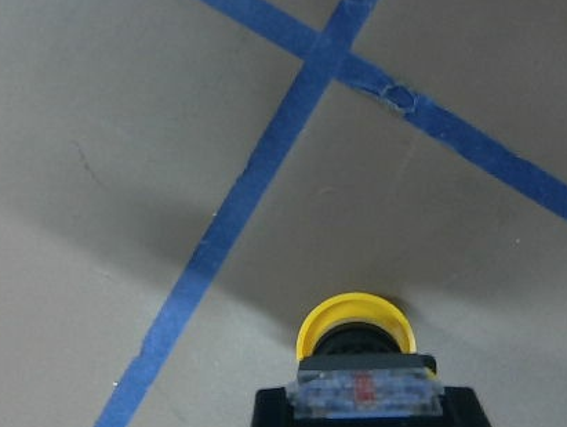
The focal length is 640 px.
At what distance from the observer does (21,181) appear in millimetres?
219

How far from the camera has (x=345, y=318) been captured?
0.206 metres

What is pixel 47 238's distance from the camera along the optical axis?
0.221 metres

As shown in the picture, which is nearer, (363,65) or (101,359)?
(363,65)

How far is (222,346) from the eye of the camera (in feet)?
0.731

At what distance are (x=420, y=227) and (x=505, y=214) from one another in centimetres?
2.8

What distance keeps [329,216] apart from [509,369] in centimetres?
8.1

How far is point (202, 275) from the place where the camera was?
21.9cm

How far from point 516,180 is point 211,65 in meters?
0.106

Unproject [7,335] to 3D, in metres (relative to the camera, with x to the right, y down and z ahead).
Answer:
(-0.096, 0.042, 0.229)

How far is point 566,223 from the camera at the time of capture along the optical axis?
0.677 feet

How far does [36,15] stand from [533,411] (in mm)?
212

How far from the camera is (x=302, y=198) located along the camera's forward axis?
212 millimetres

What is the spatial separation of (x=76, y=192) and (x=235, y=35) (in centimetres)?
7.5

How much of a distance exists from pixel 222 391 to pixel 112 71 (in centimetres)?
11.5

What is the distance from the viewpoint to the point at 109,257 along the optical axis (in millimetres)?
221

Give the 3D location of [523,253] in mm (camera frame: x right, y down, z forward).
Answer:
(80, 13, 209)

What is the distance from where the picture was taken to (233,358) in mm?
223

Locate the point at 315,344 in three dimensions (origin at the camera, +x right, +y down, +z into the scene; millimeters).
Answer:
(10, 40, 197)
